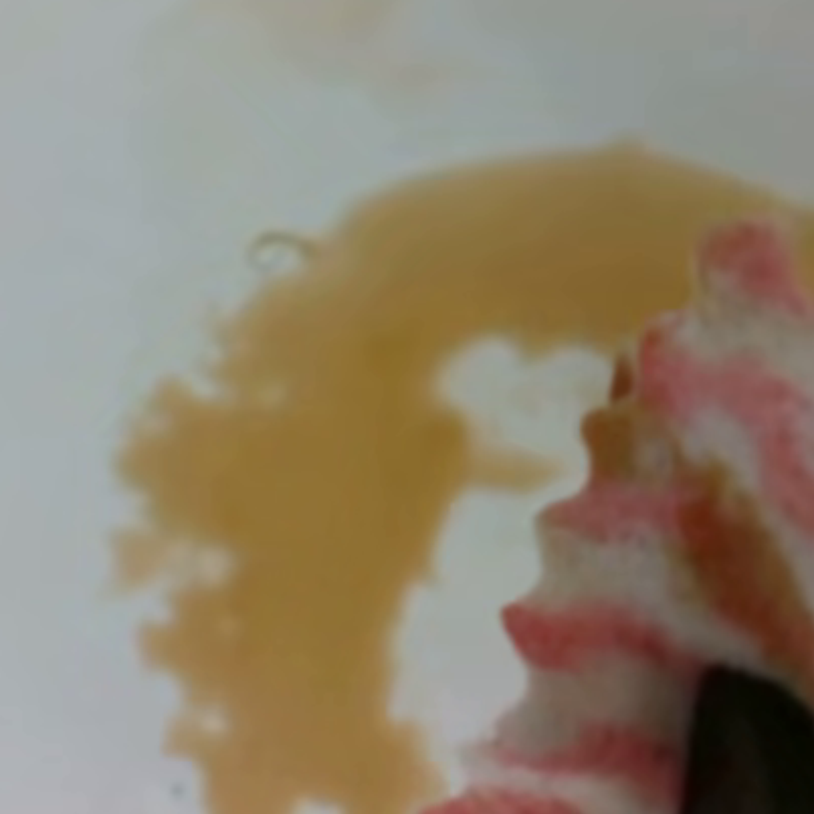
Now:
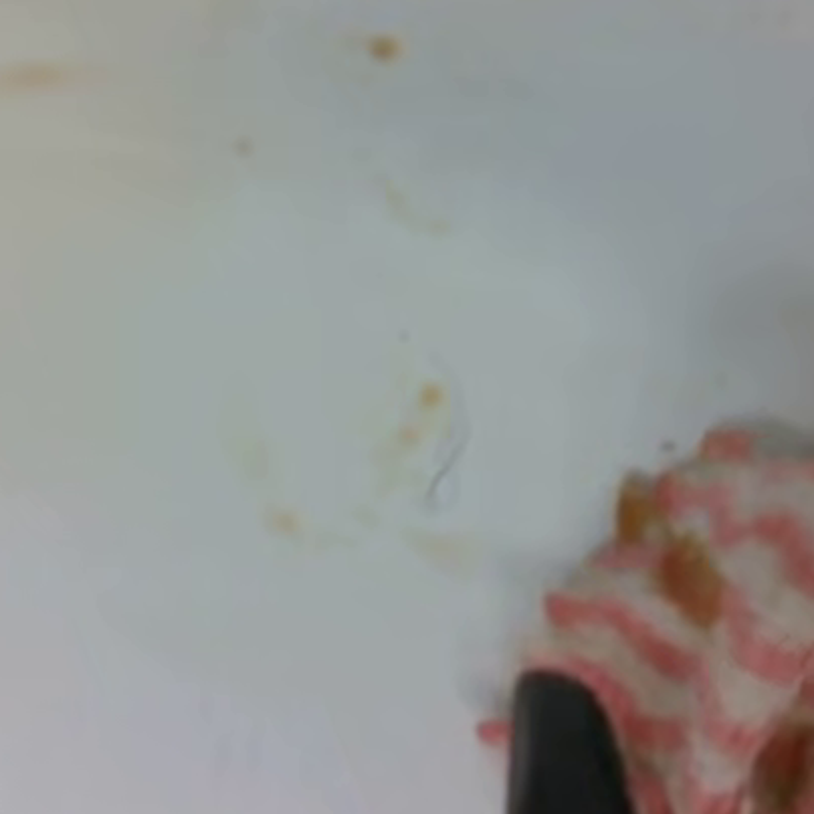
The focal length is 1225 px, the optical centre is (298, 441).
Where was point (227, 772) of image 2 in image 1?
out of view
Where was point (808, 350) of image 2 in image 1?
out of view
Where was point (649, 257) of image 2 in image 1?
out of view
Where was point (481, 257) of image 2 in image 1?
out of view
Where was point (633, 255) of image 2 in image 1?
out of view
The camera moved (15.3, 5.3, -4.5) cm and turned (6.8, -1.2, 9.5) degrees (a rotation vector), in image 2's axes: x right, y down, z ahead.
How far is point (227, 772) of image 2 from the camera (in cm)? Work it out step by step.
Same point in image 1: out of view, so can't triangulate
Depth ≈ 27.6 cm
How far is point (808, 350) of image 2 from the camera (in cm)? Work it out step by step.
Same point in image 1: out of view, so can't triangulate
Depth ≈ 28.7 cm
